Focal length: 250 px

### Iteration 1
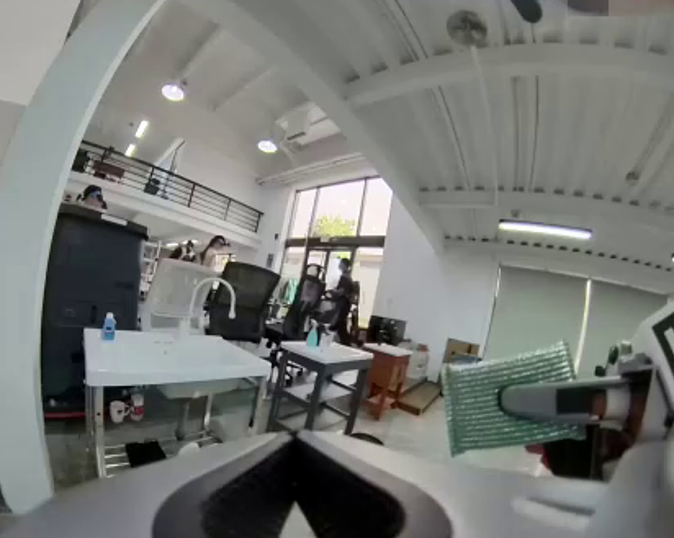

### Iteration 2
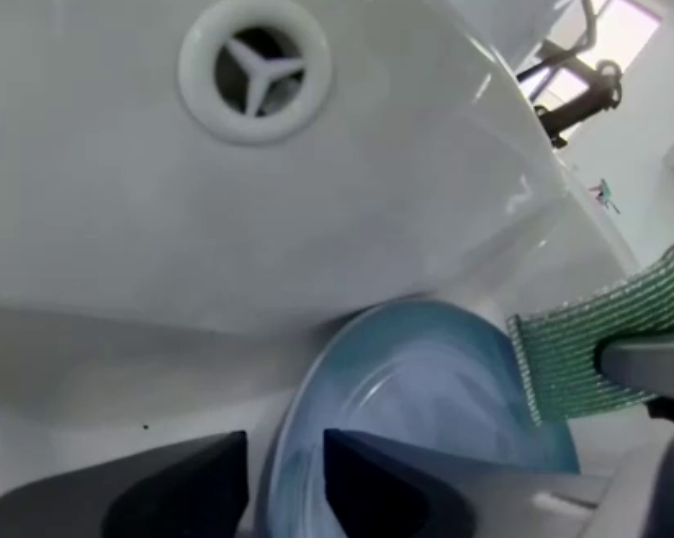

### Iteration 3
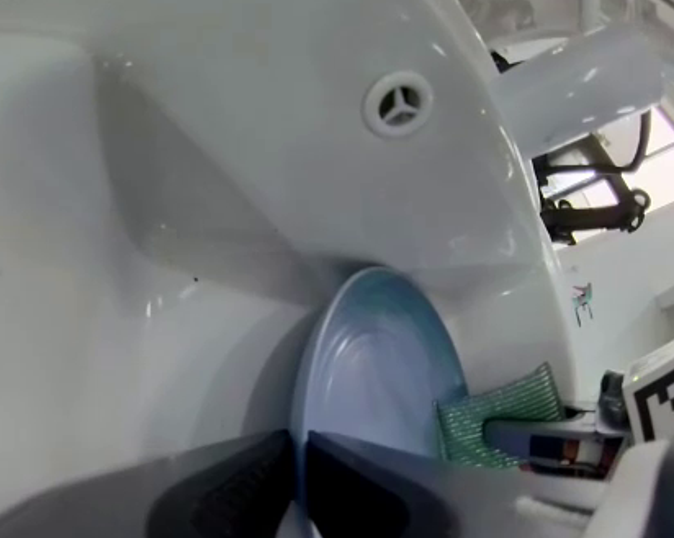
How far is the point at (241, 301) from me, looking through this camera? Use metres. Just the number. 0.12
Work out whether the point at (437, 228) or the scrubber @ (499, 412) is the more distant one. scrubber @ (499, 412)
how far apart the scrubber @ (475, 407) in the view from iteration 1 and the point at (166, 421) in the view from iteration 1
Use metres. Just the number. 1.41
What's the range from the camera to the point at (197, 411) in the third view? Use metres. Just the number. 0.08
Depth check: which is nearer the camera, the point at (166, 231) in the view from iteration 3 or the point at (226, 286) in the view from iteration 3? point at (166, 231) in the view from iteration 3
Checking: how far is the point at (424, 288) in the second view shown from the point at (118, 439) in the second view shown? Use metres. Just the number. 0.18
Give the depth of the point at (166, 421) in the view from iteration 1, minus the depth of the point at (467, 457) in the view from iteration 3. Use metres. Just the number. 0.73
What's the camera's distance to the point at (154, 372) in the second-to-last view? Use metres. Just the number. 0.06
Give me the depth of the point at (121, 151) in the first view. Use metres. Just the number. 4.28
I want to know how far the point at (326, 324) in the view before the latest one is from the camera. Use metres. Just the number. 0.13
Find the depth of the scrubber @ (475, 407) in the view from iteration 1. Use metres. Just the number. 0.20
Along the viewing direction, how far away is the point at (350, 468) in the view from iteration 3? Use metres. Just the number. 0.06
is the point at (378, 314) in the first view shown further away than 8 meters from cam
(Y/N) N
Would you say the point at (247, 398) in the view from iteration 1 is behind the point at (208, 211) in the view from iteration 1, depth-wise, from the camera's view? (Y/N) N
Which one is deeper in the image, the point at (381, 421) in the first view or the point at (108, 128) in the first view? point at (108, 128) in the first view
